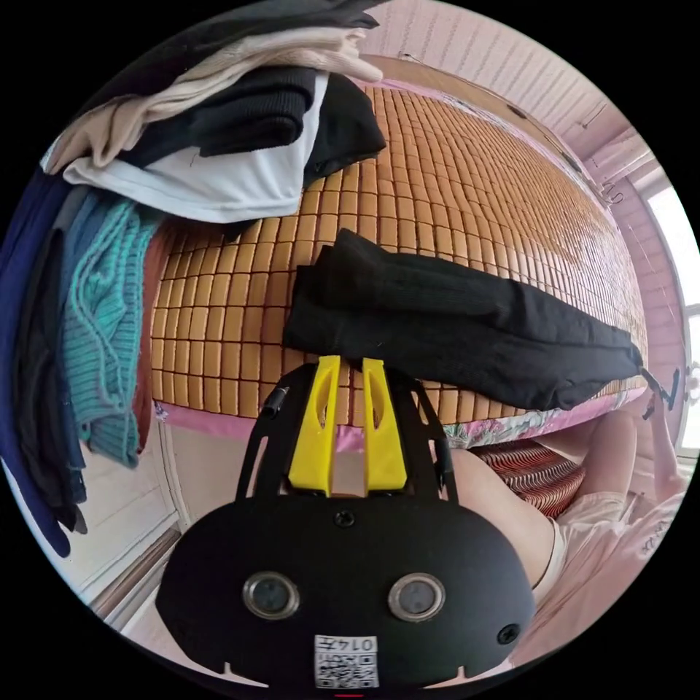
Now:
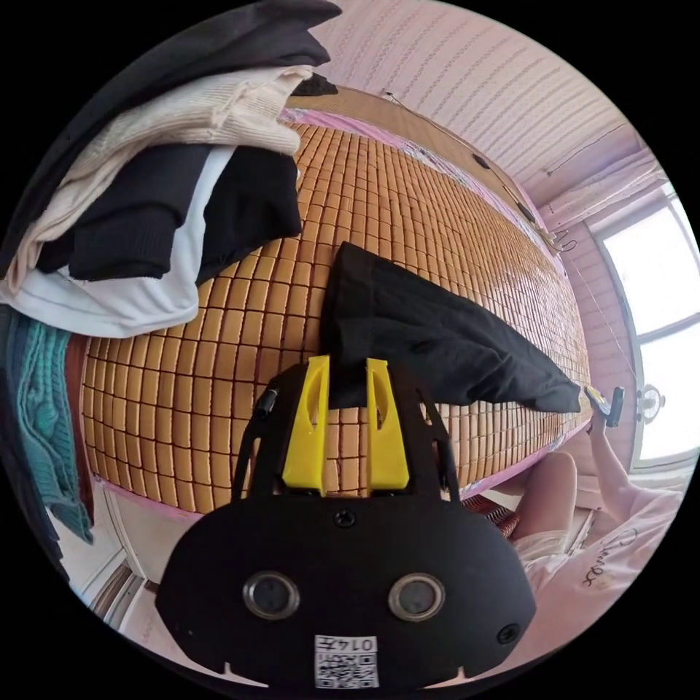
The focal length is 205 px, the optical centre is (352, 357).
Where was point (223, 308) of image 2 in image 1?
[316, 214]
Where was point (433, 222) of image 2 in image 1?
[489, 158]
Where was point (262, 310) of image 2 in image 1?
[355, 213]
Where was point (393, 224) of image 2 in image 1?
[454, 156]
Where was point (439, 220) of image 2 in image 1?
[493, 157]
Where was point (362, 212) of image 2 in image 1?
[425, 148]
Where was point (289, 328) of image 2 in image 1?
[383, 228]
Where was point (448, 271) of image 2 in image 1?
[511, 199]
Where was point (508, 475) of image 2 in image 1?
[580, 415]
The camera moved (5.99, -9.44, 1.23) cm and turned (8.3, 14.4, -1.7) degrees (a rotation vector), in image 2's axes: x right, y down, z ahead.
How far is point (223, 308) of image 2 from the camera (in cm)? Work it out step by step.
Same point in image 1: (316, 214)
Lens distortion: too large to triangulate
Depth by eye: about 22.2 cm
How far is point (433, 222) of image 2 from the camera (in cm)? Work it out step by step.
Same point in image 1: (489, 158)
Lens distortion: too large to triangulate
Depth by eye: about 39.0 cm
